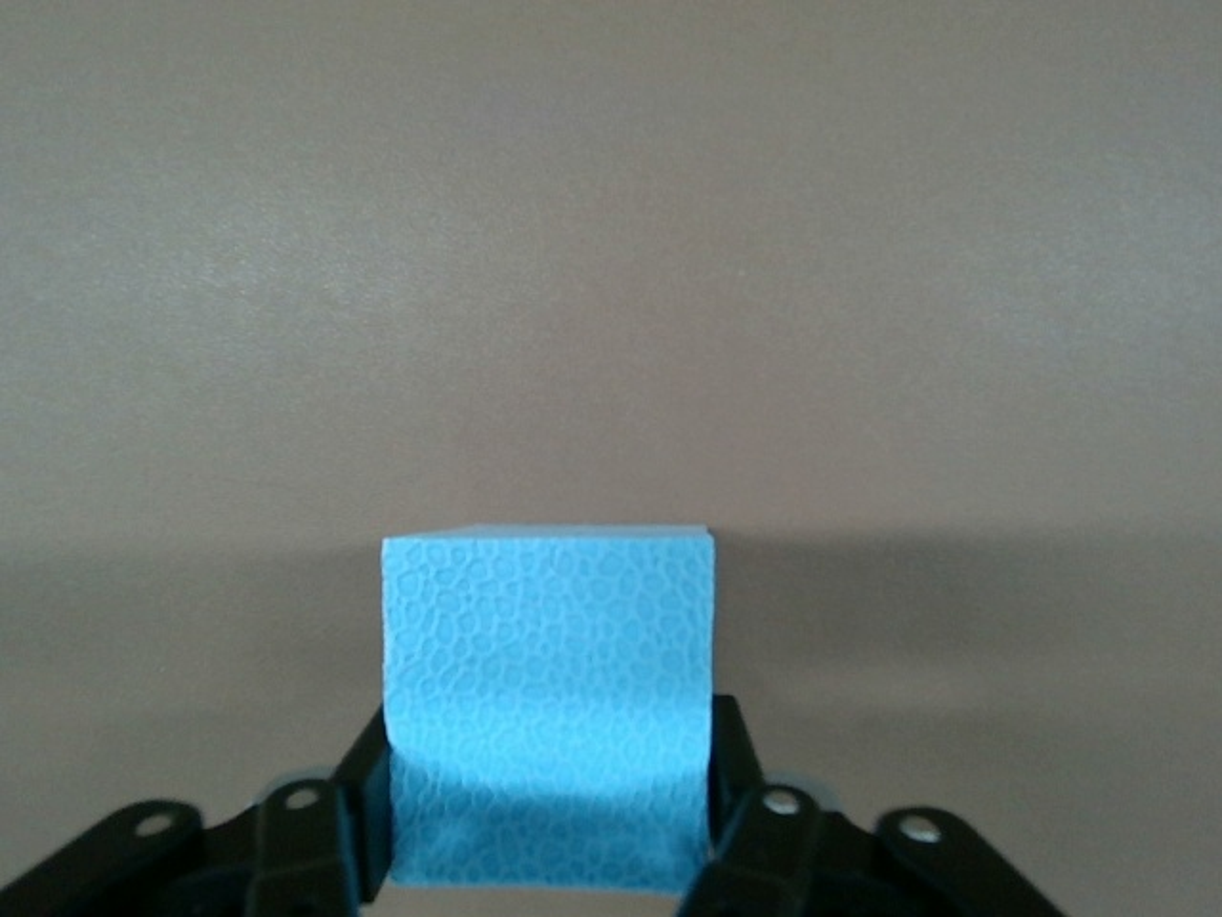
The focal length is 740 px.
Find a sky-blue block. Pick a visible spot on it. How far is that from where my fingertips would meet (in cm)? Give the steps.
Where the fingertips would meet: pixel (567, 730), depth ≈ 16.4 cm
Sky-blue block: pixel (548, 650), depth ≈ 13.6 cm
Ahead = object depth - fingertip depth = 13.6 - 16.4 = -2.8 cm
Right of the fingertips ≈ -0.2 cm
Down from the fingertips ≈ -2.5 cm
Straight-line distance = √(ahead² + right² + down²) = √((-2.8)² + (-0.2)² + (-2.5)²) = 3.8 cm
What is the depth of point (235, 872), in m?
0.10
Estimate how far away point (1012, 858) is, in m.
0.20
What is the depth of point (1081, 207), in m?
0.19
